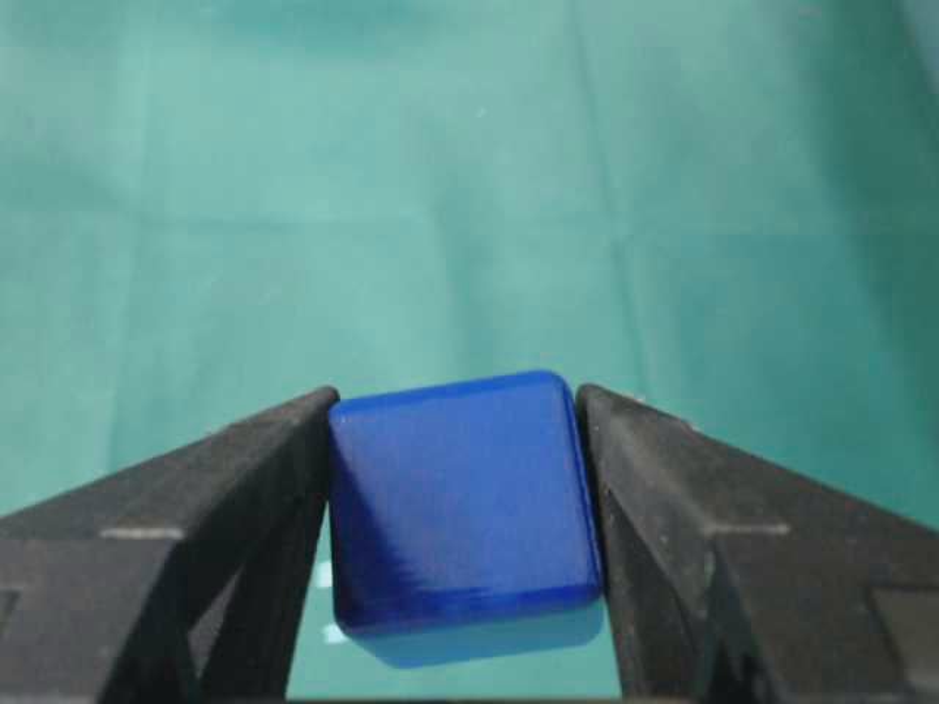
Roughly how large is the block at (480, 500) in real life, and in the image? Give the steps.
Physical span ≈ 3.8 cm
Opposite edges: (331, 522), (584, 486)
Span in the image = √((584 − 331)² + (522 − 486)²) = 256 px
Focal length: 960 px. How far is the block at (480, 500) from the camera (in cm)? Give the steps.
Distance from the camera = focal length × physical span ÷ span in the image = 960 × 3.8 ÷ 256 = 14.2 cm
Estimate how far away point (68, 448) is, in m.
0.39
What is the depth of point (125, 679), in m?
0.08
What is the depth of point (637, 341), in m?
0.45
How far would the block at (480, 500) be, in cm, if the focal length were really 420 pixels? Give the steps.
Distance from the camera = focal length × physical span ÷ span in the image = 420 × 3.8 ÷ 256 = 6.2 cm
